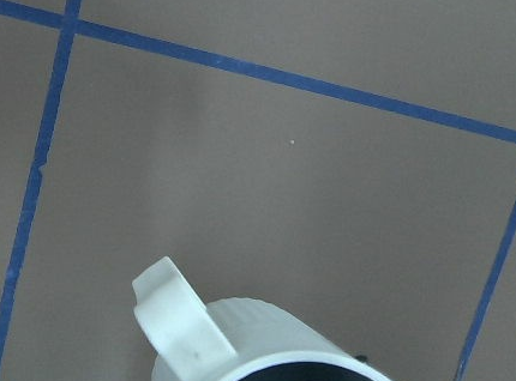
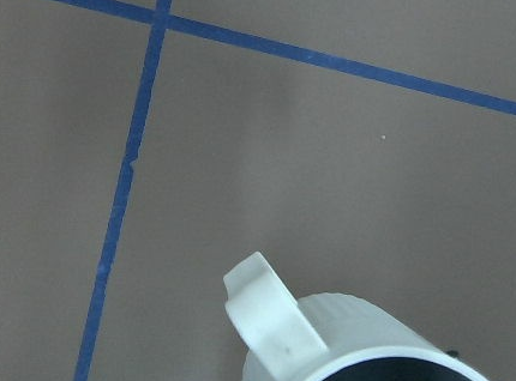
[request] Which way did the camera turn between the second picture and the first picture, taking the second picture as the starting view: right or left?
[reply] right
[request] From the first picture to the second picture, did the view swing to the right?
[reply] no
